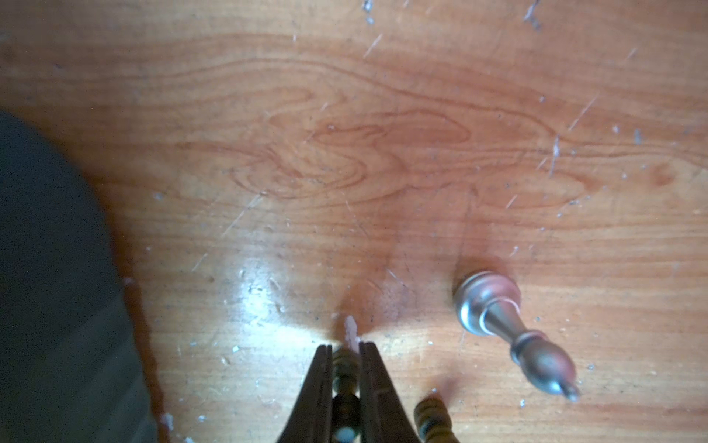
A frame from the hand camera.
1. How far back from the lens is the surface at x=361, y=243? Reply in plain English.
Approximately 9.4 cm.
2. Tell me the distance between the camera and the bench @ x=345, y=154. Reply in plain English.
8.5 cm or so.
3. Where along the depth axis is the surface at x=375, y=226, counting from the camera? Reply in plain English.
It's 9.3 cm away.
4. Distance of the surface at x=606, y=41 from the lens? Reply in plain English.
8.0 cm.
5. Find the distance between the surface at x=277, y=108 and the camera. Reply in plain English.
About 8.0 cm.
